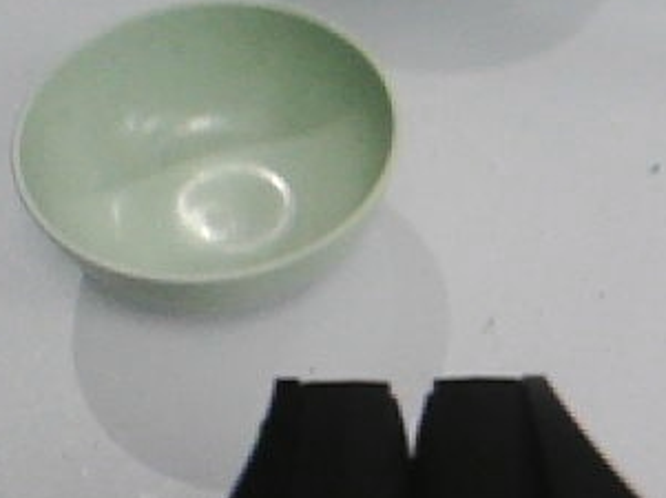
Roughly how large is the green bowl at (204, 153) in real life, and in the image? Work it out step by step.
Real size ≈ 13.4 cm
Edges: (14, 154), (390, 154)
Apparent size = 390 - 14 = 376 px
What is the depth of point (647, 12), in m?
0.513
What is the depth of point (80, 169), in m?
0.434
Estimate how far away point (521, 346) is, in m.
0.398
